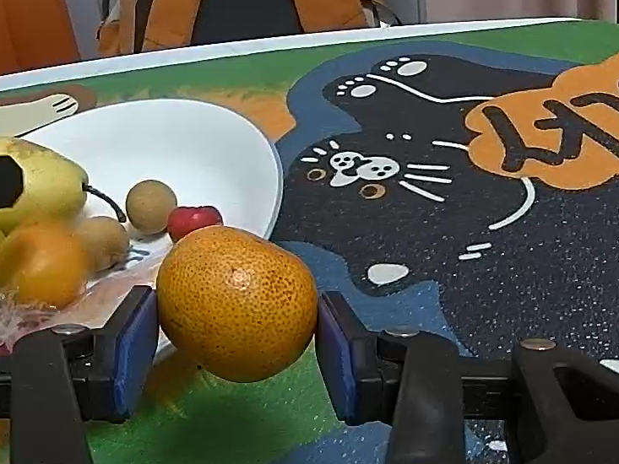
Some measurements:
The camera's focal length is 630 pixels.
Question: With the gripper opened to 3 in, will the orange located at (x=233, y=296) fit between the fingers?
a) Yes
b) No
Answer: a

